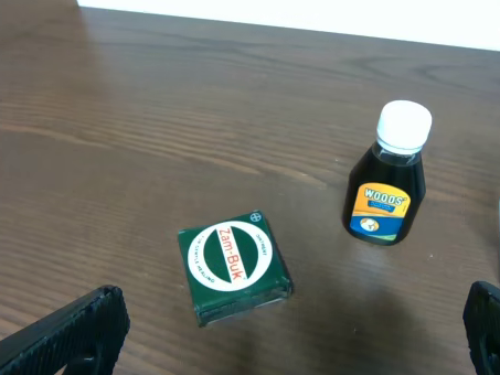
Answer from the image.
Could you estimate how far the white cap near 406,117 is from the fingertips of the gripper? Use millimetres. Close to 156 millimetres.
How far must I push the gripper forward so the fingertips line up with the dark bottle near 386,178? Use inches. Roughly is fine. I'd say 6 inches.
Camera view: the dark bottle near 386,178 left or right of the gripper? For the dark bottle near 386,178, it's right.
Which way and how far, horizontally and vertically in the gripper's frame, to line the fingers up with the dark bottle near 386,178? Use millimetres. Move 66 millimetres to the right and 32 millimetres down.
